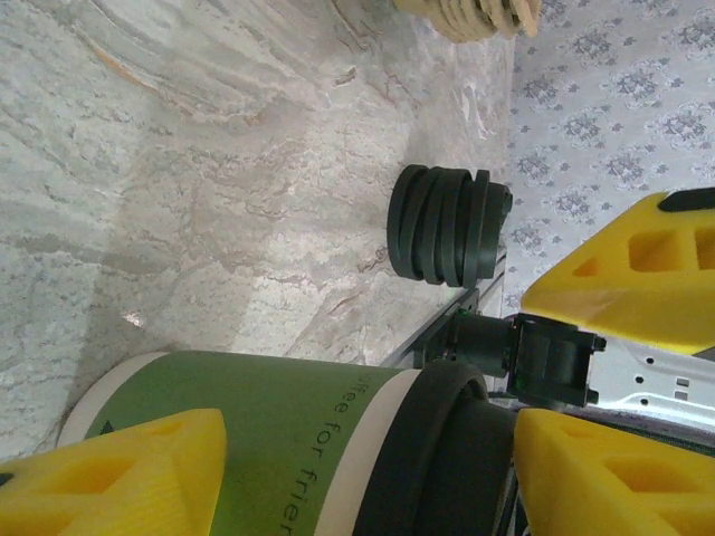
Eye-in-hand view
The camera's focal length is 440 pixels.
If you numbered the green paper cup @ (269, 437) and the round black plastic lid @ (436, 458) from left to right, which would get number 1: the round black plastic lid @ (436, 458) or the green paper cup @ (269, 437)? the green paper cup
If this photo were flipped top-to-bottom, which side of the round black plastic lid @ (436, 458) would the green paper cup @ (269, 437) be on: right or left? left
